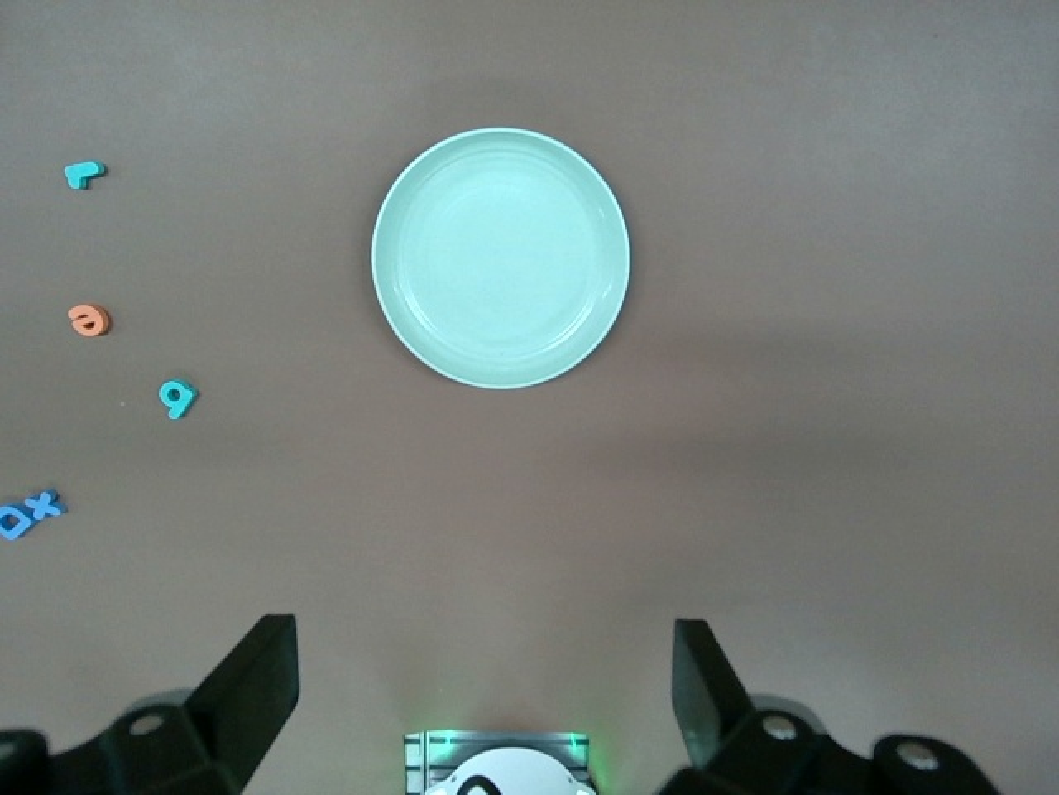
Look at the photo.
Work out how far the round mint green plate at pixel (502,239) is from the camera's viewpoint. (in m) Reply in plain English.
In this image, the depth of the round mint green plate at pixel (502,239) is roughly 0.506 metres.

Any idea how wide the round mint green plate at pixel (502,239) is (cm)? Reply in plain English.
The real-world width of the round mint green plate at pixel (502,239) is close to 19.7 centimetres.

